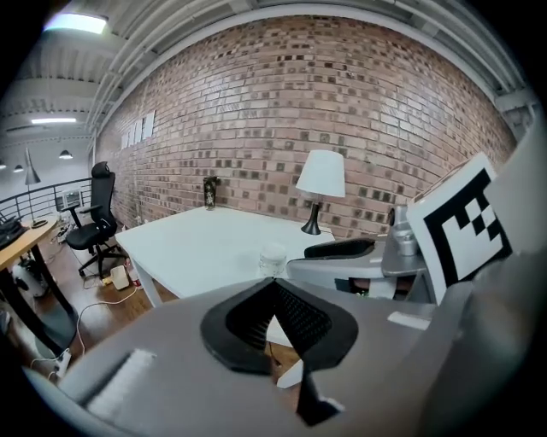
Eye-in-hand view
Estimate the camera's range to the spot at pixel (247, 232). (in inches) 21
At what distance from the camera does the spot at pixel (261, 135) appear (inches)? 26
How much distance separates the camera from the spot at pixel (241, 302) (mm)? 68
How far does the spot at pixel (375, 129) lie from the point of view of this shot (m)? 0.50
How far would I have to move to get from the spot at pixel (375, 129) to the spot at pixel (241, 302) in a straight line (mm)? 877
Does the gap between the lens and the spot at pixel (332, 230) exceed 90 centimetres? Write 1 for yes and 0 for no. 0
